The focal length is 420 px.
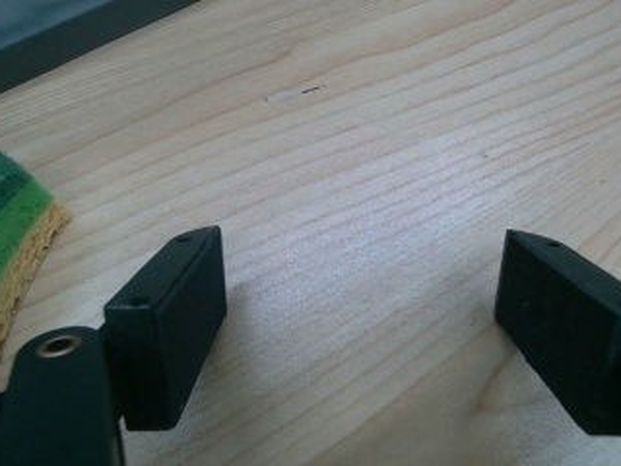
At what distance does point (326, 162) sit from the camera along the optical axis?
0.421ft

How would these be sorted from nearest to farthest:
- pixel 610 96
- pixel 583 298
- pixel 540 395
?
pixel 583 298
pixel 540 395
pixel 610 96

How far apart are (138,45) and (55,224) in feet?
0.258

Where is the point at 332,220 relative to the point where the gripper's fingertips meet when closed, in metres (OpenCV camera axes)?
(-0.007, -0.011, 0.005)

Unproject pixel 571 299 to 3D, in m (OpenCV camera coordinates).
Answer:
(0.044, 0.011, 0.069)

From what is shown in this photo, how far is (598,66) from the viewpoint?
14.7 centimetres

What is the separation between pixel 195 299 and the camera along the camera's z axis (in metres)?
0.075

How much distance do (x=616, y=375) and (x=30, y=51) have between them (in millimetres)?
180

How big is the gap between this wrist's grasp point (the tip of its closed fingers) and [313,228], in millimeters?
15

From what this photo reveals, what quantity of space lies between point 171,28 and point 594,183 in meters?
0.156

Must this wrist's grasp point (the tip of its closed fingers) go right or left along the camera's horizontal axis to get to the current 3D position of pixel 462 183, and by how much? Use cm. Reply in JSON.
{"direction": "right", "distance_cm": 3.2}

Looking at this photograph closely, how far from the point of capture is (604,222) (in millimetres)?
117

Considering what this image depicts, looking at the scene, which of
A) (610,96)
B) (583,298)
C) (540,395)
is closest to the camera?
(583,298)

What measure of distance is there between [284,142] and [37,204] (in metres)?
0.069

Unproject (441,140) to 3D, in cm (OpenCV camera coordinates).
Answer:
(4.1, -2.9, 13.2)

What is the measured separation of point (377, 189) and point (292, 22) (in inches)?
3.26

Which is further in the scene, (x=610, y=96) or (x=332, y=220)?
(x=610, y=96)

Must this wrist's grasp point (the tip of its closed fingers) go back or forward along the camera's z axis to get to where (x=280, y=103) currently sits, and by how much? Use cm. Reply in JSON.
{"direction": "forward", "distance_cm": 2.7}

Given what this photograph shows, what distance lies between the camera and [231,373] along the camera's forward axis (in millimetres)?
99

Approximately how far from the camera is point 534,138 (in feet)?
0.432

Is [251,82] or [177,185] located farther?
[251,82]

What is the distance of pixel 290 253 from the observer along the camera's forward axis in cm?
11.4

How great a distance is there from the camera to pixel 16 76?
0.471 feet

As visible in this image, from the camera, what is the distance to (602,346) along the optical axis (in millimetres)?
63

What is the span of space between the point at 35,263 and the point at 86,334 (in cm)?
6.1

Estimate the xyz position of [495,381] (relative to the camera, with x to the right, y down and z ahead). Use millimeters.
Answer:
(44, 35, 97)
